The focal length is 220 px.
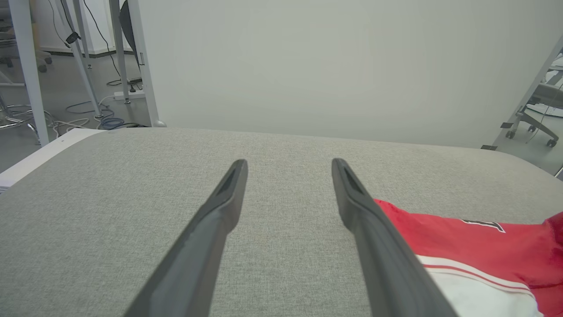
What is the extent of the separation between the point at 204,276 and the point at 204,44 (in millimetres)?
653

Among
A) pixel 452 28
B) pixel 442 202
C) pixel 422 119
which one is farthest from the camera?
pixel 422 119

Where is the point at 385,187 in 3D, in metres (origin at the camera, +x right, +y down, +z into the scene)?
(0.163, 0.058, 0.335)

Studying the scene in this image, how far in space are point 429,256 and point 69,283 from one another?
0.357 metres

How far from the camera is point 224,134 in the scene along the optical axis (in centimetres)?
44.3

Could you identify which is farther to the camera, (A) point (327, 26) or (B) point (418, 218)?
(A) point (327, 26)

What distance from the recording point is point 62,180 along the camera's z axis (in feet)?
0.955

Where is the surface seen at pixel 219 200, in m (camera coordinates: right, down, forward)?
(-0.023, 0.019, 0.080)

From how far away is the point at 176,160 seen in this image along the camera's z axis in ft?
1.127

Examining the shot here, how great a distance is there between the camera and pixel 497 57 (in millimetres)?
587

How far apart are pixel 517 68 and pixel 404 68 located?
1.143 ft

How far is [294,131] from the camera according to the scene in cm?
73.1

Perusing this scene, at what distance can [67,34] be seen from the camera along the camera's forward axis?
0.934 meters

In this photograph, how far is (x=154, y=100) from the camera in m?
0.684

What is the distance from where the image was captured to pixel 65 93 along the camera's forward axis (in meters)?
1.473

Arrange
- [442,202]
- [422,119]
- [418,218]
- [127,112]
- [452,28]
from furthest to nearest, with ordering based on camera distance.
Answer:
1. [127,112]
2. [422,119]
3. [452,28]
4. [442,202]
5. [418,218]

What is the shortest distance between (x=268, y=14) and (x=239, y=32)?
91 millimetres

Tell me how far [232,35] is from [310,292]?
60.6 centimetres

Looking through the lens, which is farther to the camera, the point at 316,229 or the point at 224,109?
the point at 224,109

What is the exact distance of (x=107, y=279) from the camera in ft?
0.612

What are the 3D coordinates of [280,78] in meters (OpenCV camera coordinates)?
(0.000, -0.214, 0.637)

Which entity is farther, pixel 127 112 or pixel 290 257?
pixel 127 112

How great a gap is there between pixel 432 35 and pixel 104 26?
312.2cm
